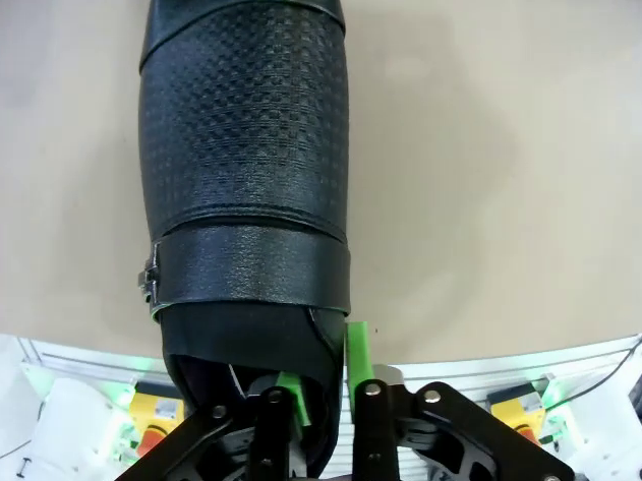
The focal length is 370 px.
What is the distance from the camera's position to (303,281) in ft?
0.359

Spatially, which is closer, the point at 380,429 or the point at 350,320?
the point at 380,429

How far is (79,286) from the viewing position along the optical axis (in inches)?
8.19

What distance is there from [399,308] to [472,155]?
9.8 cm

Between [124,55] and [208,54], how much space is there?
0.070 meters

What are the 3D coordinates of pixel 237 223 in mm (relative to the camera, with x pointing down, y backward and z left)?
(-5, -107, 25)

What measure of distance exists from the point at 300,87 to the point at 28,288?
24.5 cm

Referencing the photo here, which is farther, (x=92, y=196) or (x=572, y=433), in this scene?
(x=572, y=433)

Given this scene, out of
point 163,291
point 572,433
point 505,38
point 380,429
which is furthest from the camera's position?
point 572,433

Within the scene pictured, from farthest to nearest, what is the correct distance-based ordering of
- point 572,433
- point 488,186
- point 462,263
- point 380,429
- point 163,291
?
point 572,433 > point 462,263 > point 488,186 > point 163,291 > point 380,429

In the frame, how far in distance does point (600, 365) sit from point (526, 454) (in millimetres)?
553

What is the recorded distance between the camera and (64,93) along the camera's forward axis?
0.499 feet

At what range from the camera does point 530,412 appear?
40.5cm

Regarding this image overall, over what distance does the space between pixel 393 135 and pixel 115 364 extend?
0.472 m

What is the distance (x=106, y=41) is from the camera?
0.142 metres

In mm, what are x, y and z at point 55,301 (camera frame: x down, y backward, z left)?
(43, -215, 192)

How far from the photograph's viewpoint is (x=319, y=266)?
0.372ft

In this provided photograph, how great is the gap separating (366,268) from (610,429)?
1.644ft

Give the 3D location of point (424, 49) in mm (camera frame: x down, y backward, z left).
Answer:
(-87, -148, -47)

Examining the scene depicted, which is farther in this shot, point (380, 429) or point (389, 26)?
point (389, 26)

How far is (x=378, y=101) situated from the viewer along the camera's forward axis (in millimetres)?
160

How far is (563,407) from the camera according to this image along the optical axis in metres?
0.441

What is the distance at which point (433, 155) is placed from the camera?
6.73 inches
